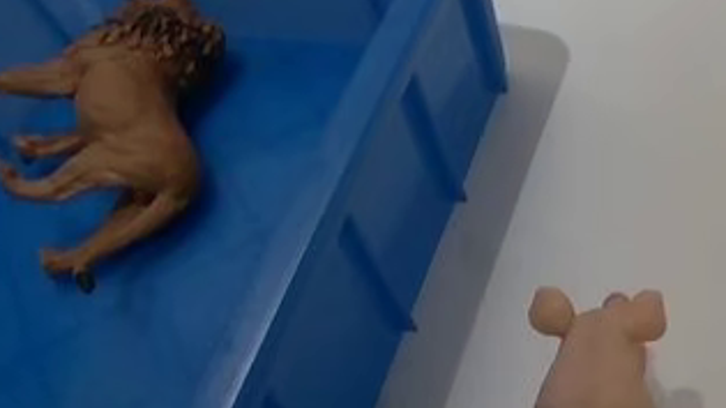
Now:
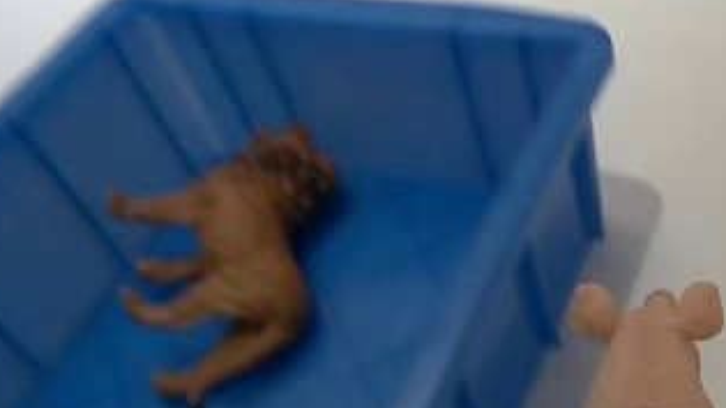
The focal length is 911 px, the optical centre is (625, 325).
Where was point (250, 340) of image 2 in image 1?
[139, 211]
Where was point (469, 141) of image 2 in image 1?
out of view
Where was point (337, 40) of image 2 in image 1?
out of view
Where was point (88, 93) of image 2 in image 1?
out of view
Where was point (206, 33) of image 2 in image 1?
out of view
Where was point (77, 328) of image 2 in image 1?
out of view
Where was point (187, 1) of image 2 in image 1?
out of view
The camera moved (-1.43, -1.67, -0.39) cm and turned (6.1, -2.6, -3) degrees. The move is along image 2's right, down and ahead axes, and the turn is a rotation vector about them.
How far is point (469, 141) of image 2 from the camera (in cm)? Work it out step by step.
In image 1: out of view, so can't triangulate
Depth ~ 31.3 cm
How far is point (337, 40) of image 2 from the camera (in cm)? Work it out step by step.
In image 1: out of view, so can't triangulate
Depth ~ 29.1 cm
